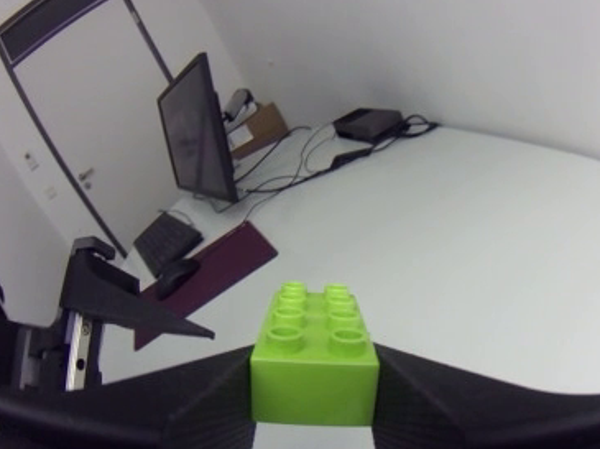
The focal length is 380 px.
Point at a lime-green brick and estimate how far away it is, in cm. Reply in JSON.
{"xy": [313, 361], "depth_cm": 8.4}
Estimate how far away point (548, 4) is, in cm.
41.9
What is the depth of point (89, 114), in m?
2.199
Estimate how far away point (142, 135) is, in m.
2.437
